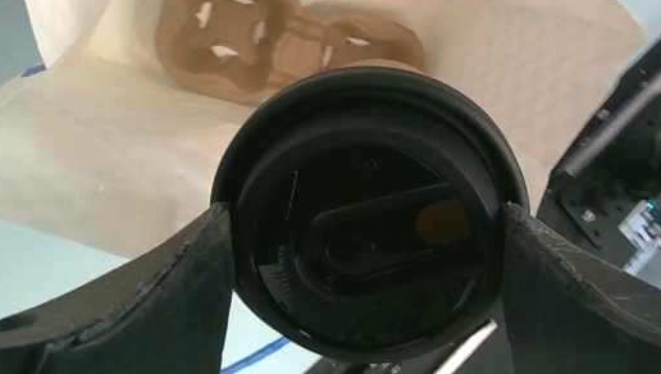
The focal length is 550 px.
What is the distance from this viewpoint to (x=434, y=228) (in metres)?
0.145

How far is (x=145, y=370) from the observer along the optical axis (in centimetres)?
8.9

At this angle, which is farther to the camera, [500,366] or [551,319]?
[500,366]

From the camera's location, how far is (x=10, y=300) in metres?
0.464

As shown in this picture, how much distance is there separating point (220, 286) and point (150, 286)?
3.6 centimetres

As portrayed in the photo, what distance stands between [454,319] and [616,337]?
81mm

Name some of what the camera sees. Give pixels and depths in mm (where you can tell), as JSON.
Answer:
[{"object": "black lid", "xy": [372, 210], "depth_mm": 144}, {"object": "brown pulp cup carrier", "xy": [261, 36]}]

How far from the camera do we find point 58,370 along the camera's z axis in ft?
0.216

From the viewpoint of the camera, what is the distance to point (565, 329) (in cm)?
9.2

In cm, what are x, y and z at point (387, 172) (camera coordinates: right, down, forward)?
(1.5, -0.4, 14.2)

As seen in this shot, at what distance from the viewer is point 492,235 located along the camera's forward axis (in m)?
0.138

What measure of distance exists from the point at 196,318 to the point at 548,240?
7.3cm

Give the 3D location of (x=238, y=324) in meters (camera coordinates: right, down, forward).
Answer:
(-0.078, 0.118, 0.491)

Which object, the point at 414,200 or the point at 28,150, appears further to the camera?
the point at 28,150

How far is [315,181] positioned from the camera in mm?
144

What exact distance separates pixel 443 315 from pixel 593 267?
6.2 centimetres

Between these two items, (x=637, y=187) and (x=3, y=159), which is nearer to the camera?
(x=3, y=159)

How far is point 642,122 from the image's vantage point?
57.1cm
